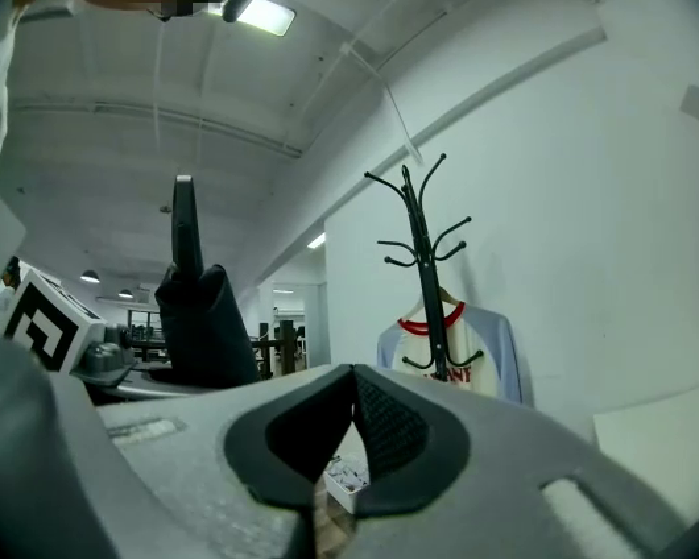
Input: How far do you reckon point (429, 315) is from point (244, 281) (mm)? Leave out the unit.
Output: 5656
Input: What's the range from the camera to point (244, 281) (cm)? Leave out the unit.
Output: 526.4
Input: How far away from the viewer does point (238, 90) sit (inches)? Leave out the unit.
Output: 61.3
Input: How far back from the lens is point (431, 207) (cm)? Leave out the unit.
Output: 96.5
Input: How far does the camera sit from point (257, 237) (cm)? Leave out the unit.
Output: 420.5
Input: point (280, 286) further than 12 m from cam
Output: no
